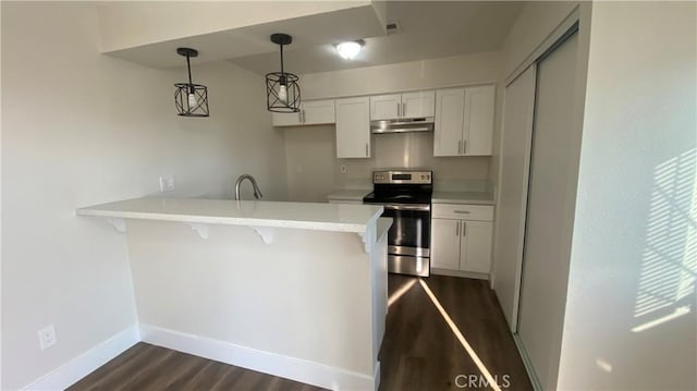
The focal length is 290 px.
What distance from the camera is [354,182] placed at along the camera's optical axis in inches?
156

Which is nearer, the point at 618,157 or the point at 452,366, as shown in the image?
the point at 618,157

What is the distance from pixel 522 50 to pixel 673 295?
5.52 feet

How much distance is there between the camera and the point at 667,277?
117cm

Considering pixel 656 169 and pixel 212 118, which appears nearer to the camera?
pixel 656 169

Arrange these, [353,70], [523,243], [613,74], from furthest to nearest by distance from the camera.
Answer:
[353,70]
[523,243]
[613,74]

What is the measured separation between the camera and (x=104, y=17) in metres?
1.79

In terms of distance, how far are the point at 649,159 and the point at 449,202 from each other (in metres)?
1.94

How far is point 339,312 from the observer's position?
1.65 metres

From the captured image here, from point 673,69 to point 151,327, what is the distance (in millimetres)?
3231

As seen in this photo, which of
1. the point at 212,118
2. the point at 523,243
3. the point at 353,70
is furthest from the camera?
the point at 353,70

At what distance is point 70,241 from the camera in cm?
176

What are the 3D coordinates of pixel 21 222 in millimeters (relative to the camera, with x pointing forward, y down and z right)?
(1527, 144, -1733)

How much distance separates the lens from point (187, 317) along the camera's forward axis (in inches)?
79.9

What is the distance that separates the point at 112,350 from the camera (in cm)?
201

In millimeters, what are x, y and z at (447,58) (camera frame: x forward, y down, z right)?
(3055, -1453, 1044)

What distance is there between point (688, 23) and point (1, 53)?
2974 millimetres

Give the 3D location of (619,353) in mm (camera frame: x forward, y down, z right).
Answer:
(1275, 698, 1197)

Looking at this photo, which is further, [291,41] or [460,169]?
[460,169]

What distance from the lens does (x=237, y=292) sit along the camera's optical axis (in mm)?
1849

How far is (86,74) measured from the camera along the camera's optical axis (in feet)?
5.79

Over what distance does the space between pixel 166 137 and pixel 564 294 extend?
2742 millimetres

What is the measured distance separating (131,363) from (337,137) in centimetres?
281
